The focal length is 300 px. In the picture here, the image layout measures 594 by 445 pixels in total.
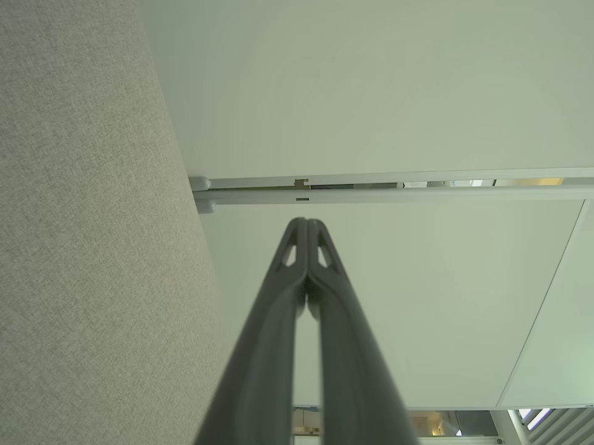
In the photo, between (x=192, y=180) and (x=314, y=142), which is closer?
(x=314, y=142)

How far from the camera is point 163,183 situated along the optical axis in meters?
0.32

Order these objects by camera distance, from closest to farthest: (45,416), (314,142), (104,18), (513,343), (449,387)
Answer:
(45,416) → (104,18) → (314,142) → (513,343) → (449,387)

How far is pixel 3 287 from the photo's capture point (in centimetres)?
15.8

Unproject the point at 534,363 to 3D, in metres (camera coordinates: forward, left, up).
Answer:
(1.066, -0.850, -0.508)

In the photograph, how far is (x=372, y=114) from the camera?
2.214ft

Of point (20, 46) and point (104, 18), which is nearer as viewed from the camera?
point (20, 46)

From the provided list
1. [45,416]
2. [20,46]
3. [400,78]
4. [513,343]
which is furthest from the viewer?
[513,343]

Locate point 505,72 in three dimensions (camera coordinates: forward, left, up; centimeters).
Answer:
(60.4, -43.2, 31.3)

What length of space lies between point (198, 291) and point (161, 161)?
0.604 ft

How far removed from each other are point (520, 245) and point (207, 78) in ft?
3.01

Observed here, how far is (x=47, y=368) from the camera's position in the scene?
185mm

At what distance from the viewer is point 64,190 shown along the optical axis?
196 millimetres

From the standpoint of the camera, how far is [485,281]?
2.952ft

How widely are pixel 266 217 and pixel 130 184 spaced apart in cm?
58.1

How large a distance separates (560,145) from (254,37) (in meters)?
0.73

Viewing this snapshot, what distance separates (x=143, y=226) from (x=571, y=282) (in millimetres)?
1147

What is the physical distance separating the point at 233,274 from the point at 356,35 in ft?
2.39

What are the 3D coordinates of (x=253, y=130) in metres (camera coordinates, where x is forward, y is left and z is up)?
(0.716, 0.103, 0.221)

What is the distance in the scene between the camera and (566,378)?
109.7 centimetres

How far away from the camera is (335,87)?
0.65 metres

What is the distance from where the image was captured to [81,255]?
8.30 inches

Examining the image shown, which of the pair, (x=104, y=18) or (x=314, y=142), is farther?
(x=314, y=142)
